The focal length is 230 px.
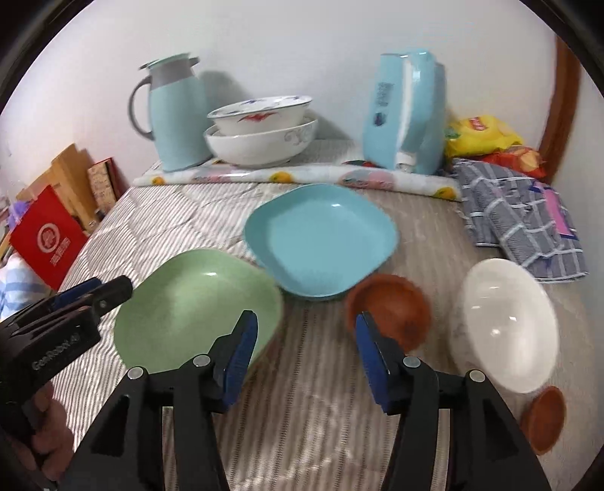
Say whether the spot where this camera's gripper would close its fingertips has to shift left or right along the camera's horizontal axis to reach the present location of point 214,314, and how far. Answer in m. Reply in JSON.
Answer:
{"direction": "left", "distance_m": 0.086}

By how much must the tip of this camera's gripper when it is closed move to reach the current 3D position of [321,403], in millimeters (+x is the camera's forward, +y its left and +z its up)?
(25, -10, -77)

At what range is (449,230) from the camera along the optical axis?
266mm

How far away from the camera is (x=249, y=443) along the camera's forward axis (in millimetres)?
131

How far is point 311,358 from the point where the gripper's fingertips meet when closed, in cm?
6.7

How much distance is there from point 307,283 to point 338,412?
12.1 centimetres

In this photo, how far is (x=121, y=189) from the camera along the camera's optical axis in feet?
2.020

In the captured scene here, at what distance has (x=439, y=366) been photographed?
0.534 ft

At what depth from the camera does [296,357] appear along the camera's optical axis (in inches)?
7.07

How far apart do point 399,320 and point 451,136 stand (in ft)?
1.154

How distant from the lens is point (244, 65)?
34.3cm

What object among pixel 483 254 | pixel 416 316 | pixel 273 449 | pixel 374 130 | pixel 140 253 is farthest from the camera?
pixel 374 130

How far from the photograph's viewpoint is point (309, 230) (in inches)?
10.38

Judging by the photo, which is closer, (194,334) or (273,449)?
(273,449)

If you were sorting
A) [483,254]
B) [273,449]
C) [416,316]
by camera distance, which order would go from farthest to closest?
[483,254] → [416,316] → [273,449]

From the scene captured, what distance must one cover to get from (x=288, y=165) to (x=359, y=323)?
1.025ft

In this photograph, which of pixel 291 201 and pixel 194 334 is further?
pixel 291 201

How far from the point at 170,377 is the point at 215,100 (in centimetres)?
54.2

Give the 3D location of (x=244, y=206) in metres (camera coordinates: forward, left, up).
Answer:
(0.308, 0.086, 0.070)

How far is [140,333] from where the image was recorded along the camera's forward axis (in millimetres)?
163

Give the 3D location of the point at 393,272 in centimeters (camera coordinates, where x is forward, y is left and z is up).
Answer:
(22.9, -9.0, -1.6)

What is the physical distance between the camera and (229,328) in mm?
189

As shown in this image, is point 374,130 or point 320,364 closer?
point 320,364

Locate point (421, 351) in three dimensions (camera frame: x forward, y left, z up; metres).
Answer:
(0.174, -0.100, -0.082)

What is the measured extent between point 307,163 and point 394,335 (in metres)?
0.304

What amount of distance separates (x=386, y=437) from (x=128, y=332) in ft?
0.757

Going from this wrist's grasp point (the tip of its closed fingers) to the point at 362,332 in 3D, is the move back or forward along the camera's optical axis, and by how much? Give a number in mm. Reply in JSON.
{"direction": "back", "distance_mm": 30}
